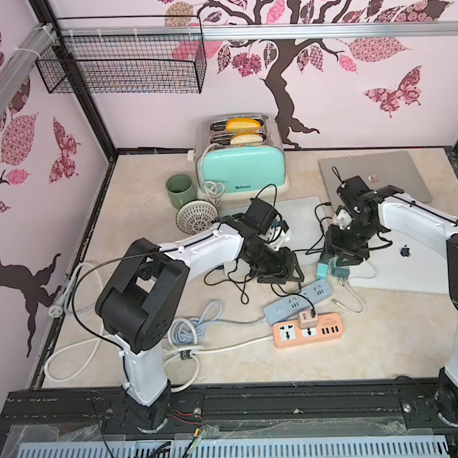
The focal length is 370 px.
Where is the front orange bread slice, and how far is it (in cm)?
(240, 138), 99.8 cm
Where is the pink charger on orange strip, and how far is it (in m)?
(305, 321), 0.806 m
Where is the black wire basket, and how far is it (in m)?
(164, 51), 0.952 m
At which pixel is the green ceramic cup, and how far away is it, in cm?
(180, 190), 107.4 cm
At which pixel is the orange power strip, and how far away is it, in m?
(329, 327), 0.837 m
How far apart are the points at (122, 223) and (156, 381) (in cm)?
52.5
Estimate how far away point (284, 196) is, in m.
1.107
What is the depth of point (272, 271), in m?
0.803
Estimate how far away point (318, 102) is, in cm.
115.4
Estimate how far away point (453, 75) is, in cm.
108.0
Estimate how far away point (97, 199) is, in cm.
117.5
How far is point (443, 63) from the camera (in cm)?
104.2
